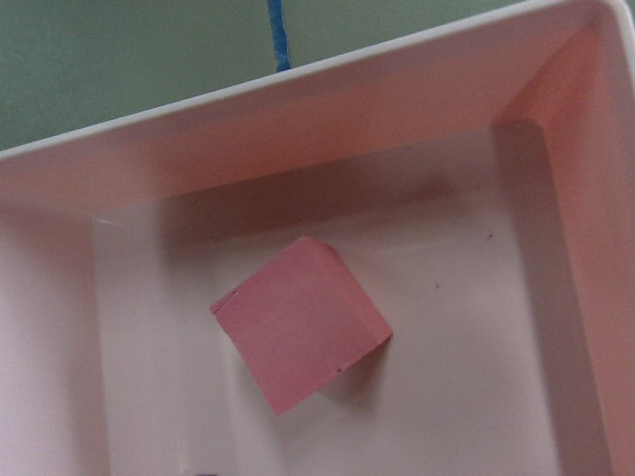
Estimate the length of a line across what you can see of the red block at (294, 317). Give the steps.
True size ≈ 6.1 cm
Edges: (260, 268), (335, 374)
Size in the image = √((335 − 260)² + (374 − 268)²) = 130 px
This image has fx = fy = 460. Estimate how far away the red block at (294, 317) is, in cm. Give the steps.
Distance = focal length × true size ÷ size in the image = 460 × 6.1 ÷ 130 = 21.6 cm
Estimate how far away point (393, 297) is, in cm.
26.5
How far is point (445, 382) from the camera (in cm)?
25.3
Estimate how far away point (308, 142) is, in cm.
25.1
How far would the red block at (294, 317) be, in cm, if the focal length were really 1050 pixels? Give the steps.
Distance = focal length × true size ÷ size in the image = 1050 × 6.1 ÷ 130 = 49.3 cm
